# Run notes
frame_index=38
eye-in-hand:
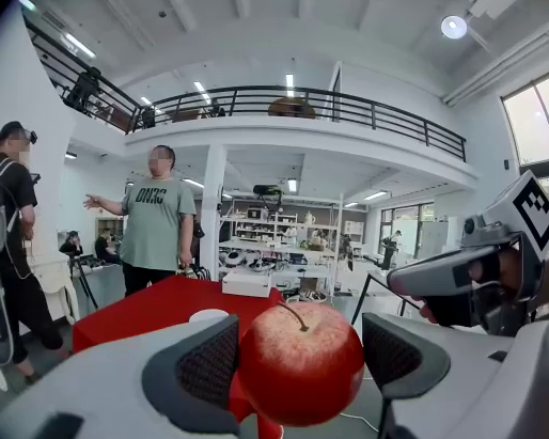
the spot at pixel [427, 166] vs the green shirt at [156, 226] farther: the spot at pixel [427, 166]
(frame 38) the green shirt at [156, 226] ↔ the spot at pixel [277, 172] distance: 12.5 feet
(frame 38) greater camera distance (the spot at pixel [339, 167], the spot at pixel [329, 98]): the spot at pixel [339, 167]
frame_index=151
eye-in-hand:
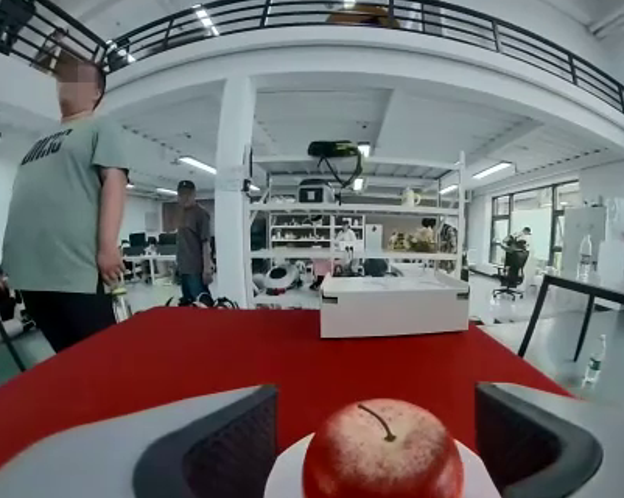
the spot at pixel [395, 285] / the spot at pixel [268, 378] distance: 0.8 feet
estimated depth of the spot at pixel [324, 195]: 7.2 feet
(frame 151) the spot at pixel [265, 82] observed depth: 6.9 feet
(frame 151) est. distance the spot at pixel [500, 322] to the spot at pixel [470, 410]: 10.2 feet
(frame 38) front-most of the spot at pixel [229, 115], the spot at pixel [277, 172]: the spot at pixel [229, 115]
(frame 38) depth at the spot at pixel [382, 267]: 13.4 feet
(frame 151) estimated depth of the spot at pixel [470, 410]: 0.5 feet
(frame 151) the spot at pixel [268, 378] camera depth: 0.8 feet
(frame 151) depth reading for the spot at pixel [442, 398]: 0.6 feet
